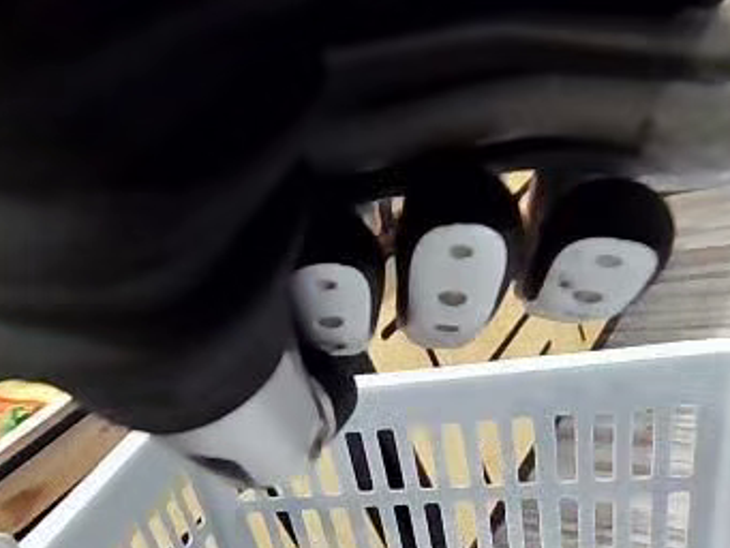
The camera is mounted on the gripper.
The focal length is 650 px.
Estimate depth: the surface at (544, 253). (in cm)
roughly 9.0 cm
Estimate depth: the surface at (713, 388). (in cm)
roughly 25.4 cm
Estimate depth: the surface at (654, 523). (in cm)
roughly 27.7 cm
